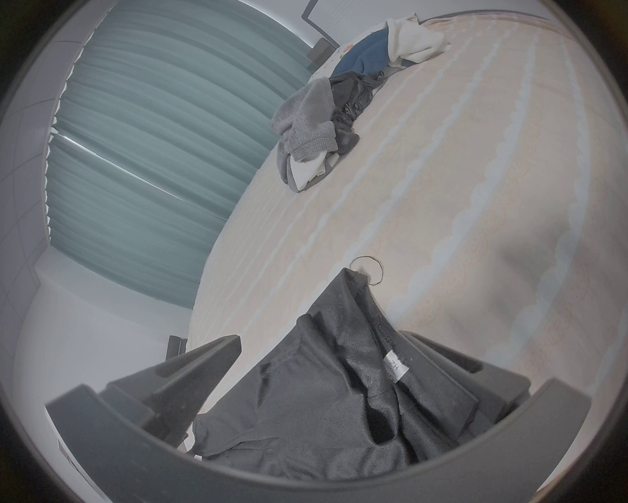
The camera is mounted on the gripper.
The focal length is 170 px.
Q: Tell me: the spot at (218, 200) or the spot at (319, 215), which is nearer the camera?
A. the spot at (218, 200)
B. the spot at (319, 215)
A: B. the spot at (319, 215)
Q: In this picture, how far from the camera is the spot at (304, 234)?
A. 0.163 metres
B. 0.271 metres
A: B. 0.271 metres
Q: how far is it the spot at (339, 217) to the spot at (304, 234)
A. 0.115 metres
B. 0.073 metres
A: B. 0.073 metres
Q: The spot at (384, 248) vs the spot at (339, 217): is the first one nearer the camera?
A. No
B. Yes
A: B. Yes
